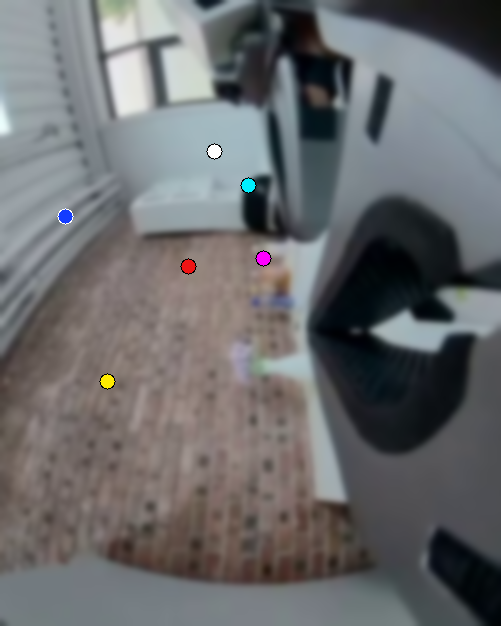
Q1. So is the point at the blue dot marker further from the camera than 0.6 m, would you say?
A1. yes

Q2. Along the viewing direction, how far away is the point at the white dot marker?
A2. The camera is 2.17 m from the point at the white dot marker.

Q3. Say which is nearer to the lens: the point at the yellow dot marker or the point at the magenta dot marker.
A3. The point at the yellow dot marker is closer.

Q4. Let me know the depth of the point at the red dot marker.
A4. Roughly 1.43 m from the viewpoint.

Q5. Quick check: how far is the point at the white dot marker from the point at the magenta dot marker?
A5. That's roughly 1.68 m.

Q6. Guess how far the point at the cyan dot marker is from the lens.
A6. The camera is 1.41 m from the point at the cyan dot marker.

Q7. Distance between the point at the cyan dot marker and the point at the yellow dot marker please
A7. Close to 1.51 m.

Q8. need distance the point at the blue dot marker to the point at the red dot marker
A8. 1.41 m

